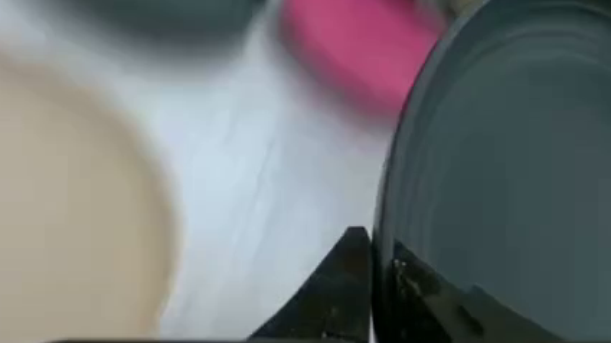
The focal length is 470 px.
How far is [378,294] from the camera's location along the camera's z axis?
90mm

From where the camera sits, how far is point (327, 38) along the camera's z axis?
437mm

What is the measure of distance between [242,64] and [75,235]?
193mm

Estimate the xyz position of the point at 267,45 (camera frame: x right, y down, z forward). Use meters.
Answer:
(-0.032, -0.109, 0.400)

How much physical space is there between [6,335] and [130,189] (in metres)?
0.085

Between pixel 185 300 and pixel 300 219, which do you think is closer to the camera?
pixel 185 300

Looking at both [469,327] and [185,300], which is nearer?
[469,327]

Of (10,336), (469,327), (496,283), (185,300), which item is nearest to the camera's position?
(469,327)

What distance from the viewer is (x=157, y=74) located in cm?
32.5

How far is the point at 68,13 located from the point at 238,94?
12.6 cm

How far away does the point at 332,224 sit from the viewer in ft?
1.051

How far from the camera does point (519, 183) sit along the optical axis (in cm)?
14.1

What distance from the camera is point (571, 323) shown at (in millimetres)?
141

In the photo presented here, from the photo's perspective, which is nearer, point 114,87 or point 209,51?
point 114,87

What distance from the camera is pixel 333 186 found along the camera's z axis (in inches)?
13.44

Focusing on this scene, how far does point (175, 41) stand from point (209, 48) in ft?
0.094

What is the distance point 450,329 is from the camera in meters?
0.061

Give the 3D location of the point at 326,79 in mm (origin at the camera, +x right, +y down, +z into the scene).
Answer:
(19, -80, 403)

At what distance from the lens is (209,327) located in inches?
9.59

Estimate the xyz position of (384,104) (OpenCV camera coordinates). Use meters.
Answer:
(0.069, -0.059, 0.406)

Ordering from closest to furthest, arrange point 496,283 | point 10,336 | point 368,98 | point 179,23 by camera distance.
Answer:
point 496,283 < point 10,336 < point 179,23 < point 368,98

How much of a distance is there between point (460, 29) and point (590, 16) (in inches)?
2.58

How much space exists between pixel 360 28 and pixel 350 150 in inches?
6.66
